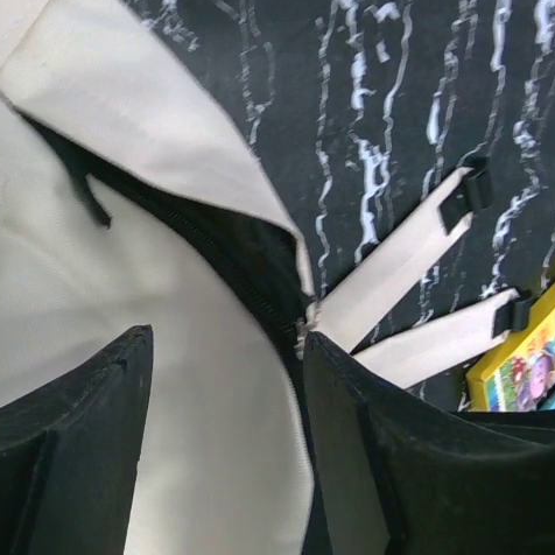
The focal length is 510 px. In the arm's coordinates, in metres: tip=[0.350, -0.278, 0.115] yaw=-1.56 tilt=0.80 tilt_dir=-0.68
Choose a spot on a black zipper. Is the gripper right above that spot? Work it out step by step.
Black zipper: at (215, 246)
Where the gripper would land: (169, 304)
Error right in the image ≈ 0.016 m
Error up in the image ≈ 0.020 m
Image right, in the arm's axes = (cos(yaw), sin(yaw)) = (cos(-1.56), sin(-1.56)) = (0.011, -1.000)
Image up, in the arm's axes = (-sin(yaw), cos(yaw)) = (1.000, 0.011)
Move = error right × image right + error up × image up = 0.016 × (0.011, -1.000) + 0.020 × (1.000, 0.011) = (0.020, -0.016) m
New position = tip + move = (0.350, -0.278) + (0.020, -0.016) = (0.370, -0.294) m
Length of the move = √(0.020² + (-0.016)²) = 0.026 m
Lined up (within 0.02 m)? 0.026 ≥ 0.02, so no
